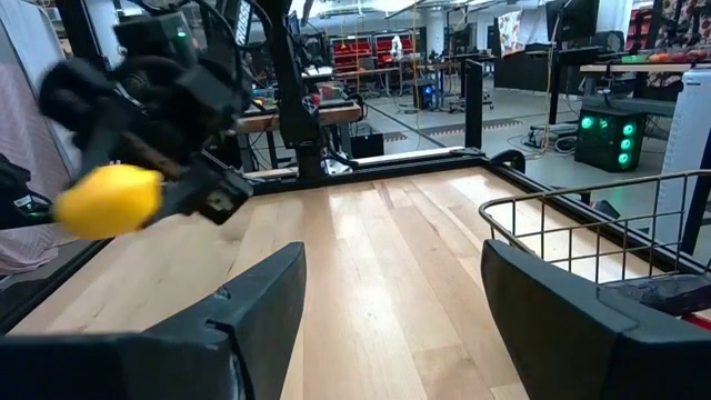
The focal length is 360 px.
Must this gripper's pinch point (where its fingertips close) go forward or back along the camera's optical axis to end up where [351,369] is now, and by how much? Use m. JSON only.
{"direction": "forward", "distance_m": 0.192}

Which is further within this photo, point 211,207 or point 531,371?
point 211,207

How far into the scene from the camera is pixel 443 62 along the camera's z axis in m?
4.551

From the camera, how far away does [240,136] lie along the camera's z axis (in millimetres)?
2061

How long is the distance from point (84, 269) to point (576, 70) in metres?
4.486

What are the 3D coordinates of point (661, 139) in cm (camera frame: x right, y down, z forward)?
(304.6, -60.8, 357.5)

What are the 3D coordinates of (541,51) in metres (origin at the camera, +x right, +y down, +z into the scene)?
(1.812, -1.453, 3.512)

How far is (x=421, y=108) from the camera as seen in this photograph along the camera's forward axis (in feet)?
15.511

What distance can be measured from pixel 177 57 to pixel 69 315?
32.0cm

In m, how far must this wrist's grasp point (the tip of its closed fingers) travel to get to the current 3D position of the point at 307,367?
0.240

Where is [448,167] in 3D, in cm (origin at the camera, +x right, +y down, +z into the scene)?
(20.0, -7.2, 78.8)

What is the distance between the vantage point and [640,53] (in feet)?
9.653

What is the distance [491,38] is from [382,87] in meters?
1.396

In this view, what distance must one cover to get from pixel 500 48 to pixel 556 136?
1.163 m

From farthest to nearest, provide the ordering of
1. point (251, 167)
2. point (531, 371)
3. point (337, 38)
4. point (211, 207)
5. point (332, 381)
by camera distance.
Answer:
point (337, 38) → point (251, 167) → point (211, 207) → point (332, 381) → point (531, 371)

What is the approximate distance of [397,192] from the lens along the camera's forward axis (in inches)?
26.86

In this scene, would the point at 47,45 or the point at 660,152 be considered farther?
the point at 660,152

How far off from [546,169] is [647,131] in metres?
1.124

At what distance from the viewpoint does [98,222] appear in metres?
0.242

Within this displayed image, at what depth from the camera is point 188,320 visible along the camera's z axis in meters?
0.064

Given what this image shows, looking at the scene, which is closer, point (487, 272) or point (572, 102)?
point (487, 272)

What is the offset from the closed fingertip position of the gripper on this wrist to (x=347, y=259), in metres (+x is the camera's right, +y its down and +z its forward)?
(-0.022, 0.058, 0.362)

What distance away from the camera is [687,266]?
36.1 cm

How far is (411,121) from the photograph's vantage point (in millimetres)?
4369

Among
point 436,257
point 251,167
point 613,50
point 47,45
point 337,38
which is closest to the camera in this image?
point 436,257

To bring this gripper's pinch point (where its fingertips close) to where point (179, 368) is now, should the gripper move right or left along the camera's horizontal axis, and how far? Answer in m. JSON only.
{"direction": "left", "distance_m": 0.034}

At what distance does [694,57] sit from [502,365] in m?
3.211
